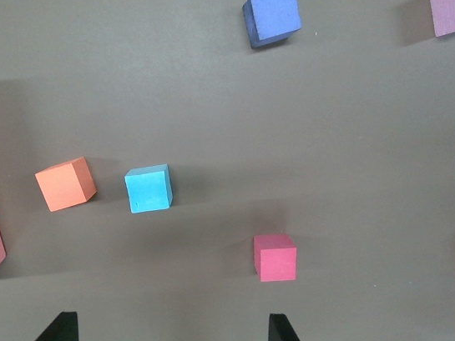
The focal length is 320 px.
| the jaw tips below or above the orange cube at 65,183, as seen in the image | below |
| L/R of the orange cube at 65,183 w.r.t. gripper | left |
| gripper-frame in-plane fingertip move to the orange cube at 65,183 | left 18.4 cm, up 5.8 cm |
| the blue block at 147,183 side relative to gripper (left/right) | left |
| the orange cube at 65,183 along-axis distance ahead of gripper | 32.3 cm |
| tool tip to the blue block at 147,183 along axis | 32.6 cm |
